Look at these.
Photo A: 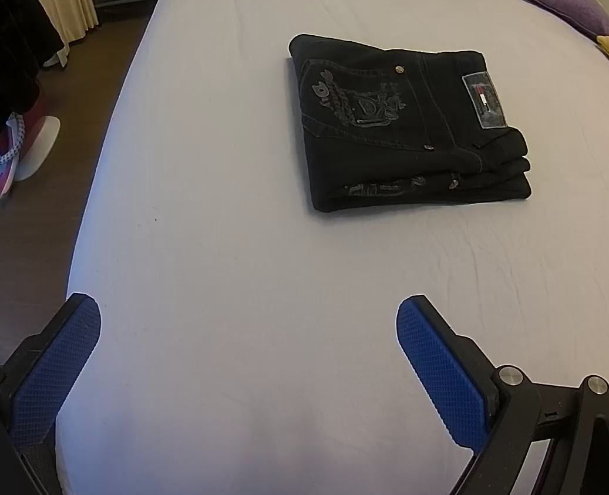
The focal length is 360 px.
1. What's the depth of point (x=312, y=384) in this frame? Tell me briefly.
9.4 inches or so.
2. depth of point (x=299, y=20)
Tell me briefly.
About 20.3 inches from the camera.
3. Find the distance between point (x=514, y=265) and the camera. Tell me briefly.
Maybe 11.9 inches.
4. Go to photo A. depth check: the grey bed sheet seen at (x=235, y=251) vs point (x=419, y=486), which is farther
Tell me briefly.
The grey bed sheet seen at (x=235, y=251) is further.
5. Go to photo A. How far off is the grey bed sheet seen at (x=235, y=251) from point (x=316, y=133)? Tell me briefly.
Roughly 5.0 inches.
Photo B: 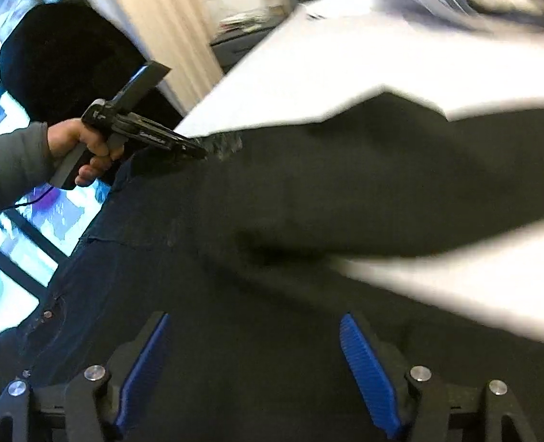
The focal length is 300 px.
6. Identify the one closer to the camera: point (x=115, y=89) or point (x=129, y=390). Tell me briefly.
That would be point (x=129, y=390).
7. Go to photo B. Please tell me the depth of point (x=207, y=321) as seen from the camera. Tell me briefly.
That's 7.7 inches.
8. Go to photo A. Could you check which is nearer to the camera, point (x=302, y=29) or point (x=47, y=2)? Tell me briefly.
The nearer one is point (x=302, y=29).
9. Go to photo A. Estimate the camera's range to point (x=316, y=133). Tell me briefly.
The depth is 12.3 inches.
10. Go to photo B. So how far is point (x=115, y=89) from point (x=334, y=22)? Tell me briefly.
Around 30.7 inches.
